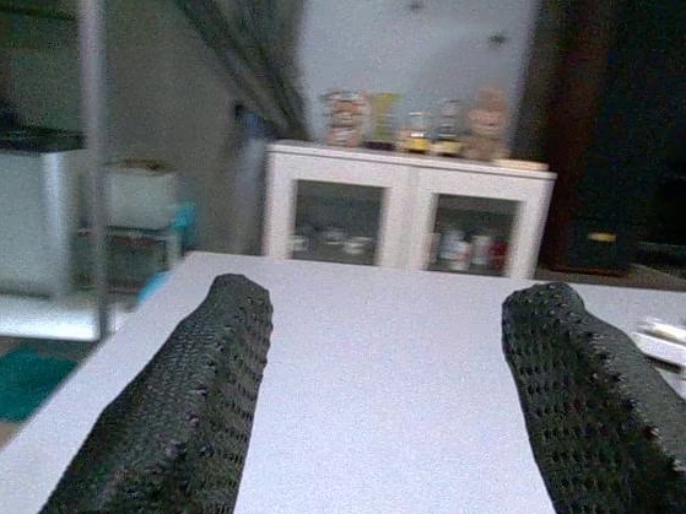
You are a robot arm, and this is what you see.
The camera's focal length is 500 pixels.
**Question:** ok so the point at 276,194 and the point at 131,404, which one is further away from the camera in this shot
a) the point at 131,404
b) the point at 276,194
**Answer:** b)

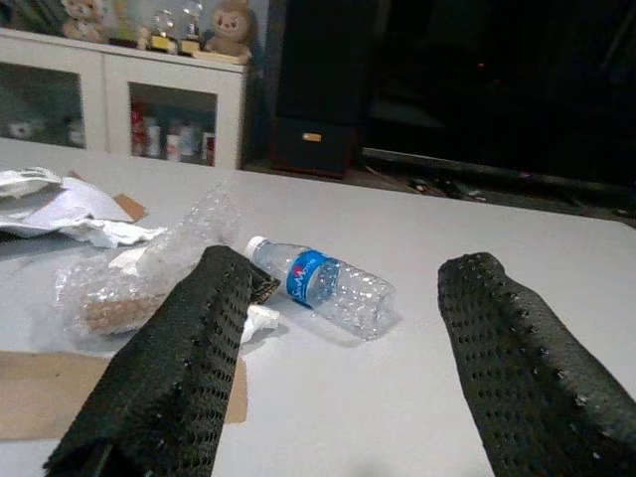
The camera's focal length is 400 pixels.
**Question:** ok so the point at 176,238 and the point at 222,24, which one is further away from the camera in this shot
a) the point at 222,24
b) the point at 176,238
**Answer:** a)

